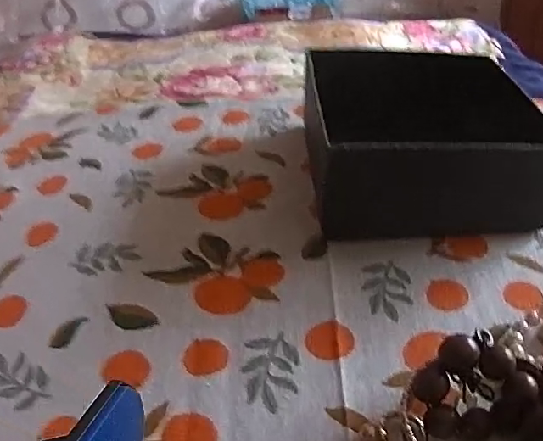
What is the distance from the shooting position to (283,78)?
3.804ft

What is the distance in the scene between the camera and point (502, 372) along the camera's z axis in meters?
0.168

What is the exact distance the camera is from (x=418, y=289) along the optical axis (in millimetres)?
237

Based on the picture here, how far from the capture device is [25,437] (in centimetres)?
18.0

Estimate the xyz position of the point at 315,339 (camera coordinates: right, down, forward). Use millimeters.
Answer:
(18, 50, 217)

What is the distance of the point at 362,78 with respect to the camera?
0.330 m

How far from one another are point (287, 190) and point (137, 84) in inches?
38.46

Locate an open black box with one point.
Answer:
(428, 142)

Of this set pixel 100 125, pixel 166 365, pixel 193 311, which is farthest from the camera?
pixel 100 125

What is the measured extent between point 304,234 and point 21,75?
115.5cm

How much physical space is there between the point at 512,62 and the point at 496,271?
1.240m

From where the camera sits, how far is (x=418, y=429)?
0.172 metres

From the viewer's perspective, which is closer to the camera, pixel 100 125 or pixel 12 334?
pixel 12 334

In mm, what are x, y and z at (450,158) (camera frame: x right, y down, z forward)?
(82, -29, 232)

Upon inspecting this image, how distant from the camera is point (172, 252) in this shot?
0.859 ft

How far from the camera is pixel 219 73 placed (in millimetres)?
1188

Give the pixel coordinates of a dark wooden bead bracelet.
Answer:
[478,392]

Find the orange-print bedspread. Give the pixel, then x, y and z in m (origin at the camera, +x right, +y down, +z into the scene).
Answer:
(228, 337), at (-0.019, 0.049, 0.219)

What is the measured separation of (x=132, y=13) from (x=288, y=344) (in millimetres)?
2030

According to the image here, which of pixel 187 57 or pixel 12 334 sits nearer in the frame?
pixel 12 334
